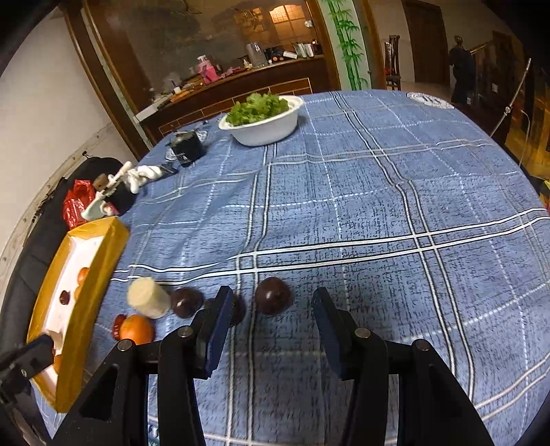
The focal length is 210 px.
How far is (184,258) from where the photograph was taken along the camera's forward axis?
0.20 m

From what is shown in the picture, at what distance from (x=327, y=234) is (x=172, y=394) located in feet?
0.53

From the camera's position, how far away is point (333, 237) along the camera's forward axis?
0.566 ft

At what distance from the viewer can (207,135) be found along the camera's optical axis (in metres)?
0.43

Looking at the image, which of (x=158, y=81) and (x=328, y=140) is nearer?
(x=328, y=140)

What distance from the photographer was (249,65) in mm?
845

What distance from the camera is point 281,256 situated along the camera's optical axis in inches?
6.94

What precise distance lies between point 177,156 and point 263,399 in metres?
0.40

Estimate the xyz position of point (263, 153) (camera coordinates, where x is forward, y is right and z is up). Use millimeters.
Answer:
(304, -12, 126)

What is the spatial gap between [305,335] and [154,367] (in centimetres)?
10.0

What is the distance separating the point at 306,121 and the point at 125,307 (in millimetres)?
403

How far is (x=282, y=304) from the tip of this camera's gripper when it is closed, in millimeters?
14

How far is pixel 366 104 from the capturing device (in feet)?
1.09

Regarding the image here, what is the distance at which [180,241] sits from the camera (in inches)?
8.66

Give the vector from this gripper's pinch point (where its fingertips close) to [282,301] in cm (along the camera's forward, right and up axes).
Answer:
(0.7, 0.6, -0.7)

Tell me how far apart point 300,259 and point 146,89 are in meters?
1.62

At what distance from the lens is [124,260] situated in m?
0.24

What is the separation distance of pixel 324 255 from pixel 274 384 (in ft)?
0.34

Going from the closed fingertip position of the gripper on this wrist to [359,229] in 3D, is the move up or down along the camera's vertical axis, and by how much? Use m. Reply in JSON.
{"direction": "up", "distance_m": 0.043}

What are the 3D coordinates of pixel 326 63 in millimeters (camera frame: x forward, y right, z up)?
(718, 258, 811)

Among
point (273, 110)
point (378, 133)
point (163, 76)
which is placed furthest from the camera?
point (163, 76)

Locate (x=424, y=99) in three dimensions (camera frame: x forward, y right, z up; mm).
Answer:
(311, 354, 319)

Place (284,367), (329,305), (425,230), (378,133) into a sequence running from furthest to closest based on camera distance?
(378,133) > (425,230) > (284,367) > (329,305)

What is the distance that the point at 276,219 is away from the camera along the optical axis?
207 millimetres

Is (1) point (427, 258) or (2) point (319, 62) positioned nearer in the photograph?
(1) point (427, 258)

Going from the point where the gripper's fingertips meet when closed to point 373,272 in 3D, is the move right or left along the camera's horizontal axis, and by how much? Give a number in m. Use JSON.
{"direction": "right", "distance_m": 0.076}

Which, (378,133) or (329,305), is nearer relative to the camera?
(329,305)
